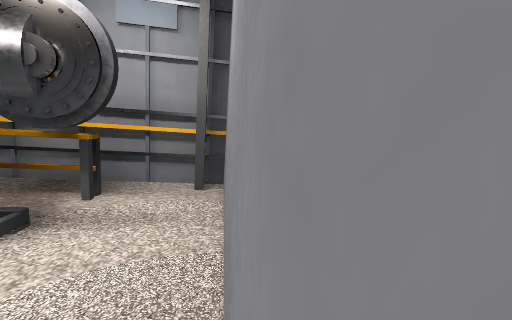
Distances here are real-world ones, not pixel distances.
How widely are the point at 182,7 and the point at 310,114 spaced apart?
14.527 ft

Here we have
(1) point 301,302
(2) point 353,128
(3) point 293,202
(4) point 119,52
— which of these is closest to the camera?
(2) point 353,128

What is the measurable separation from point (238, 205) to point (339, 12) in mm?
570

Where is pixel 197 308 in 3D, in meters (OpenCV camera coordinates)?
(-0.347, 0.880, 1.360)

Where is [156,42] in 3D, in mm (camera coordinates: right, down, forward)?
(-1597, -1885, 3683)

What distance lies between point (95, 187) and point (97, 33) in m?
1.98

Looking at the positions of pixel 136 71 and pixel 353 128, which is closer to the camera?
pixel 353 128

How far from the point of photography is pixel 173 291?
1.48 m

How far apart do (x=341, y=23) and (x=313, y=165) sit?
7.1cm

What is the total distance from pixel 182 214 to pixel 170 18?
3.04 m

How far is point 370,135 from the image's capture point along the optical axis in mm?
81

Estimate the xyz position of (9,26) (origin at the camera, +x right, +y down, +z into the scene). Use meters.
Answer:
(-1.992, -1.079, 1.855)

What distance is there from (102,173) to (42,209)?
135.0cm

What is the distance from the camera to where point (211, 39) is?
3.74 m

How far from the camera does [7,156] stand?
3641 millimetres

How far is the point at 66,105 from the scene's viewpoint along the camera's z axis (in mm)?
2073

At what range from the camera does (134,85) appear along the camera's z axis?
3.74 m

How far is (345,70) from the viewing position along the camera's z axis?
0.328 ft

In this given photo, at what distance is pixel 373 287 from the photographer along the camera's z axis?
76mm

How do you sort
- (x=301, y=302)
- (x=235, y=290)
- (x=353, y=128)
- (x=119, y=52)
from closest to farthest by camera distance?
(x=353, y=128) → (x=301, y=302) → (x=235, y=290) → (x=119, y=52)

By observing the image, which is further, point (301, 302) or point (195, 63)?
point (195, 63)

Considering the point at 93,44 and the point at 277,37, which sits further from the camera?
the point at 93,44

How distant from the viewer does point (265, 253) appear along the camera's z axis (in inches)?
9.79
